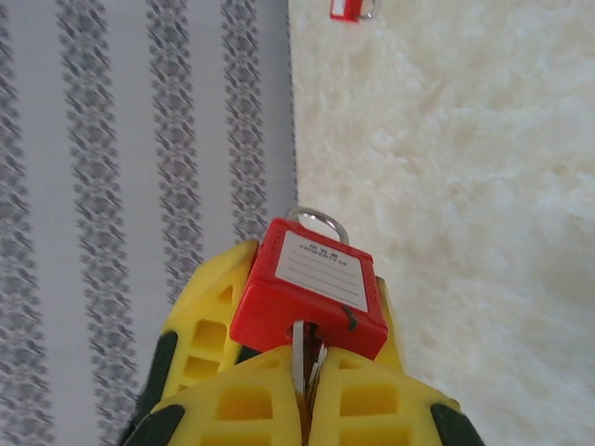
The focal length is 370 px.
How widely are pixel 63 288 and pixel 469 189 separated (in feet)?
2.06

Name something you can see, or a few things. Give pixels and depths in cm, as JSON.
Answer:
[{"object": "key", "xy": [298, 359], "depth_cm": 7.9}]

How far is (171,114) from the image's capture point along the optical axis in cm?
66.3

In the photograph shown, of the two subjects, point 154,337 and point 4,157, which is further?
point 154,337

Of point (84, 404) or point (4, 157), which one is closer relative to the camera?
point (4, 157)

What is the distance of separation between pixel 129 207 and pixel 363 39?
468mm

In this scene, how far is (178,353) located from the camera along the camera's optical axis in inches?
4.55

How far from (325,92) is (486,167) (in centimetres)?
31.0

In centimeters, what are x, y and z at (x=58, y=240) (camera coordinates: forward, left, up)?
(60.0, 39.7, -2.2)

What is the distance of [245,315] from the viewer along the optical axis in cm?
9.5

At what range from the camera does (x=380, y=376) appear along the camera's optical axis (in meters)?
0.07

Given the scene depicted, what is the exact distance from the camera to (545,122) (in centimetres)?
26.6

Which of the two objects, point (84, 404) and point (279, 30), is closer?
point (84, 404)

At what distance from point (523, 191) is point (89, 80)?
654mm

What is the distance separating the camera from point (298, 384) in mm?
73

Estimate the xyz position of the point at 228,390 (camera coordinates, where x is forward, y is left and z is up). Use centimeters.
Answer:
(7.0, 1.3, -3.2)

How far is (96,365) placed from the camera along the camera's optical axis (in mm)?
633

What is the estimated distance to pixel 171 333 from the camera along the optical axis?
0.12m
